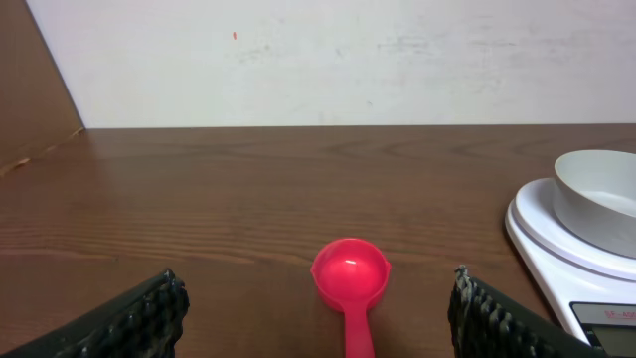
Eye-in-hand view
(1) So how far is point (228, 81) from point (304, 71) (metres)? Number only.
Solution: 0.141
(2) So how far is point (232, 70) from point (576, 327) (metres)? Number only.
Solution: 0.569
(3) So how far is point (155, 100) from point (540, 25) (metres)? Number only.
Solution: 0.674
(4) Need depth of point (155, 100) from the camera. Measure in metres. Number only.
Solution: 0.614
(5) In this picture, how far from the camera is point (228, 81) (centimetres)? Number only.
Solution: 58.3
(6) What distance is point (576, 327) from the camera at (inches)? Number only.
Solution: 9.1
